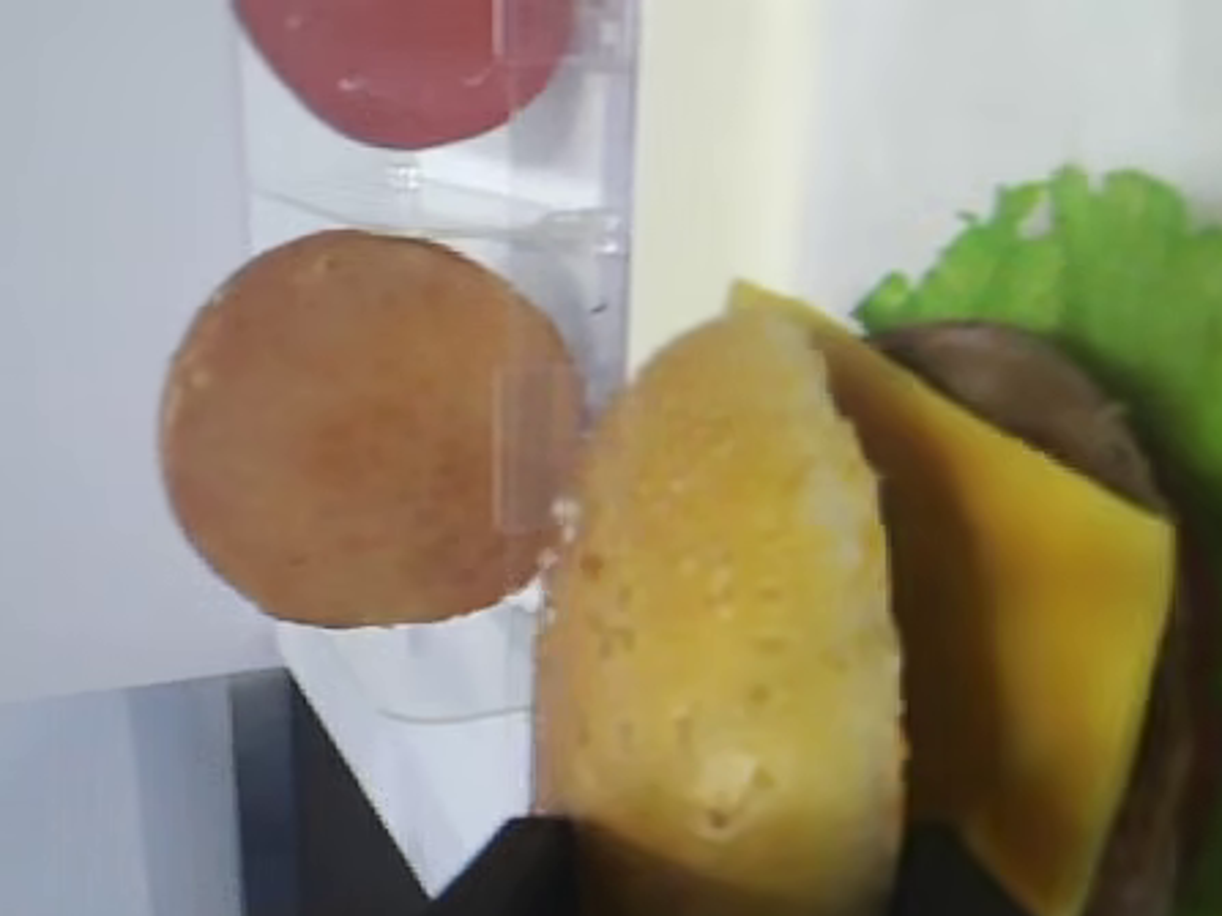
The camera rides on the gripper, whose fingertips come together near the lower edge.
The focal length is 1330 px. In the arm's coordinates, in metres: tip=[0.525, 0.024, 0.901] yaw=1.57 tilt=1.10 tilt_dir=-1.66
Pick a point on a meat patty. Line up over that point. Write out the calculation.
Meat patty: pixel (1037, 411)
Going straight down, the gripper lands at: (741, 889)
Error right in the picture ≈ -0.010 m, after correcting for the viewing angle (in raw pixels, the point is right of the landing spot)
Error up in the picture ≈ 0.041 m
Picture right, in the arm's axes = (cos(yaw), sin(yaw)) = (cos(1.57), sin(1.57)) = (0.001, 1.000)
Picture up, in the arm's axes = (-sin(yaw), cos(yaw)) = (-1.000, 0.001)
Move = error right · picture right + error up · picture up = -0.010 · (0.001, 1.000) + 0.041 · (-1.000, 0.001) = (-0.041, -0.010) m
Target = tip + move = (0.525, 0.024) + (-0.041, -0.010) = (0.484, 0.014) m
Length of the move = √((-0.041)² + (-0.010)²) = 0.042 m
Lined up already (within 0.02 m)? 0.042 ≥ 0.02, so no
